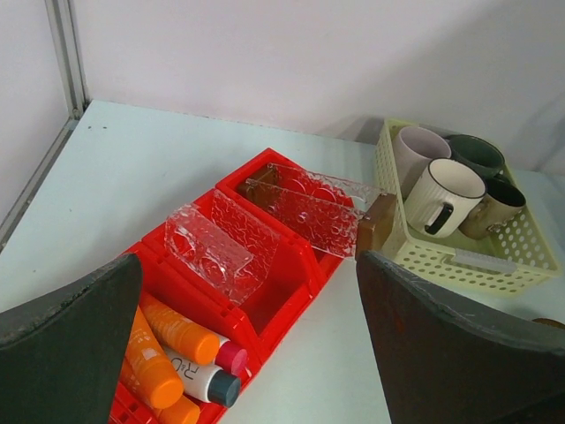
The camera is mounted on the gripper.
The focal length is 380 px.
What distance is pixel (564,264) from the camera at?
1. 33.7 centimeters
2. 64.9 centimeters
2
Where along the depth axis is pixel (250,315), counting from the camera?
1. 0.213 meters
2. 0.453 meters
2
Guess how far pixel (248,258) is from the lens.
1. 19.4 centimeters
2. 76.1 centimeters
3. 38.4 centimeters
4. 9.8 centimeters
3
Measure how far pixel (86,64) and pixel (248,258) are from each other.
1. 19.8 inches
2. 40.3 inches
1
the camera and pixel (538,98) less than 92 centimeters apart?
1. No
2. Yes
2
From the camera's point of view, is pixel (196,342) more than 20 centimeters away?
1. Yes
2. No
1
